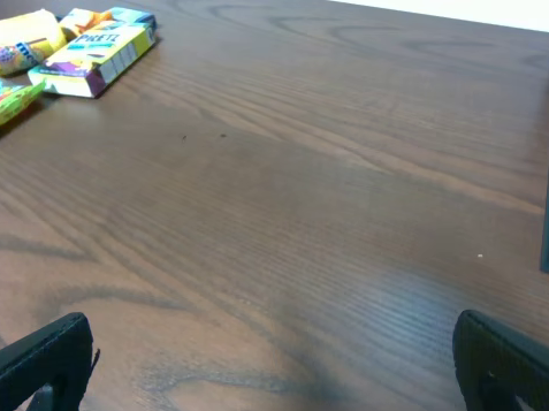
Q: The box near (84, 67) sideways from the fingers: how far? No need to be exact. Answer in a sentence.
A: The sideways correction needed to align the end effector with the box near (84, 67) is 20 cm left.
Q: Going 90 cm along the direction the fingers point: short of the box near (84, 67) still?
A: no
